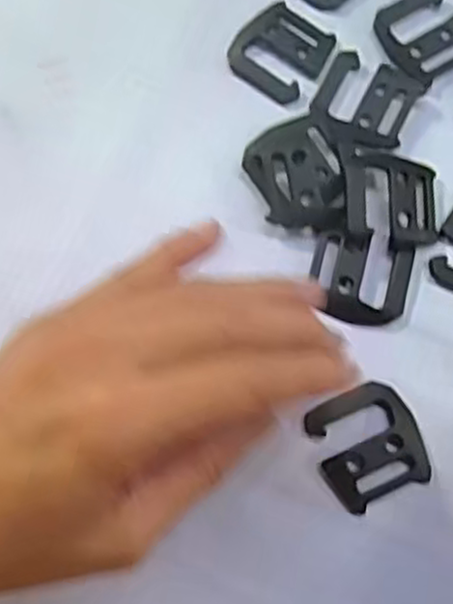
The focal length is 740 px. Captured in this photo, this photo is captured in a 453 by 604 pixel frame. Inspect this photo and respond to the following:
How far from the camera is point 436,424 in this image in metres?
0.27

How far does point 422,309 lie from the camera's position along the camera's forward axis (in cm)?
27.9

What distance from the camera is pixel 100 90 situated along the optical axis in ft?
0.99

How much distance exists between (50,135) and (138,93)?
0.132 feet

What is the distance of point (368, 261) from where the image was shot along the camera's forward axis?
281 mm

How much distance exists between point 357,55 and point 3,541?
0.23 meters

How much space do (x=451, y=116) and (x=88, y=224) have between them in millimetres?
152

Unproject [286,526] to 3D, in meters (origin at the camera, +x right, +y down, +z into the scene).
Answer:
(0.021, 0.078, 0.257)

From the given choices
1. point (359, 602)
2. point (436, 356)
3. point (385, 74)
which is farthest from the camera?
point (385, 74)

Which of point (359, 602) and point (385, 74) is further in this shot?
point (385, 74)

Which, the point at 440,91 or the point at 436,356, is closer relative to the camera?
the point at 436,356

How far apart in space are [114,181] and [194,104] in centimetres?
4.7

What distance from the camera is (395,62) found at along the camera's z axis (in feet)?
1.01

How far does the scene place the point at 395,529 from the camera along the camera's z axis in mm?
255

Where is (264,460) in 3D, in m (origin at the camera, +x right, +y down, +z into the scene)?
(0.013, 0.056, 0.262)

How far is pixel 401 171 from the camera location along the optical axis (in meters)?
0.29

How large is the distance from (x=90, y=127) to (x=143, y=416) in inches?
6.00

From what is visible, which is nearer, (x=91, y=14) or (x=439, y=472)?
(x=439, y=472)

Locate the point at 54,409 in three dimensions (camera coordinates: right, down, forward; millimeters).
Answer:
(-43, 27, 184)

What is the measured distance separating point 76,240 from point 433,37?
17.0cm

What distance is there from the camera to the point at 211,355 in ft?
0.65

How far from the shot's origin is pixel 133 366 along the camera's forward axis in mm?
191

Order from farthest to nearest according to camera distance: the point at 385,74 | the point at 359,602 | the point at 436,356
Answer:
the point at 385,74 → the point at 436,356 → the point at 359,602
